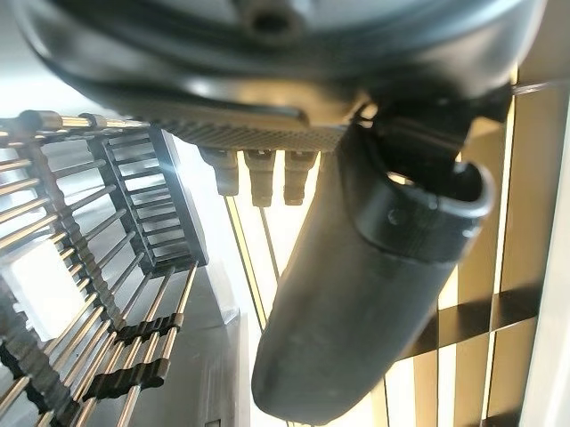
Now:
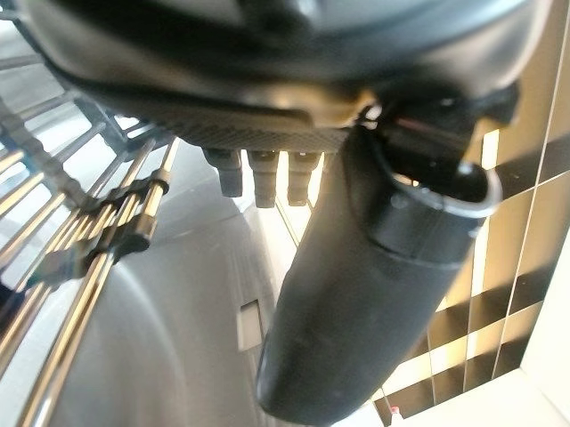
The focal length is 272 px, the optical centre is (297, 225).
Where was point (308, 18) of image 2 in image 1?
on the gripper
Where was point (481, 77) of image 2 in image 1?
on the gripper
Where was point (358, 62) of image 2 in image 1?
on the gripper
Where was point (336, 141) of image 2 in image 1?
on the gripper
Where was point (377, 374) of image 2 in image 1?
on the gripper
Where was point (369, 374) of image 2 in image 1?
on the gripper
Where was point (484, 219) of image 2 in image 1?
on the gripper
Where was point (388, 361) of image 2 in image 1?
on the gripper
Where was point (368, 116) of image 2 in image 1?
on the gripper
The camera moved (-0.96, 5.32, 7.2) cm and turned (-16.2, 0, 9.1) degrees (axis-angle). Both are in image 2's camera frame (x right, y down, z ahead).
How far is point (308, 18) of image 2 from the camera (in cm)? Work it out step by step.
Same point in image 1: it moves with the camera, so can't triangulate
Depth ~ 4.3 cm
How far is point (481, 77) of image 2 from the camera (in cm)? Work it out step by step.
Same point in image 1: it moves with the camera, so can't triangulate
Depth ~ 4.9 cm
